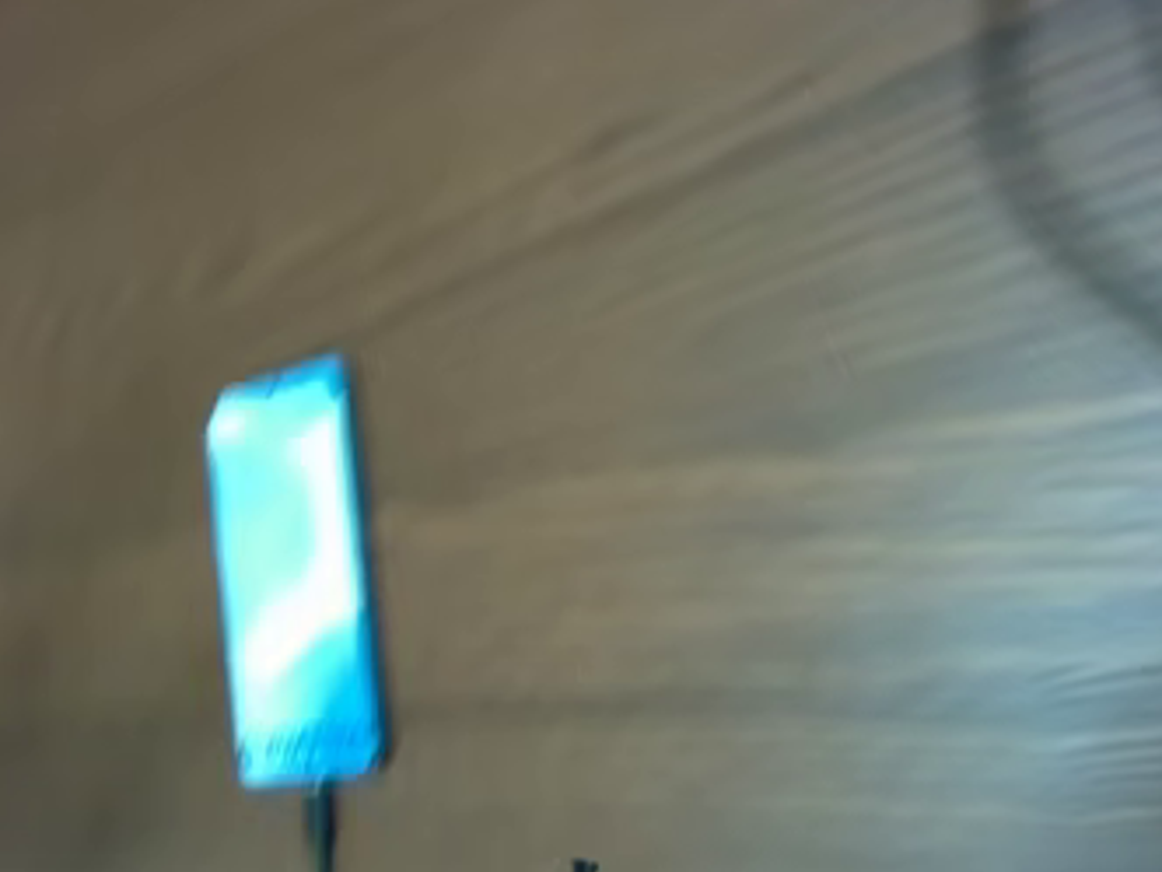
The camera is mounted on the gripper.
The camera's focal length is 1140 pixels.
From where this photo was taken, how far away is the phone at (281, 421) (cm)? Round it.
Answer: Approximately 45 cm.
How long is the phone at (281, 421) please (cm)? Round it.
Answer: Roughly 16 cm at its longest.
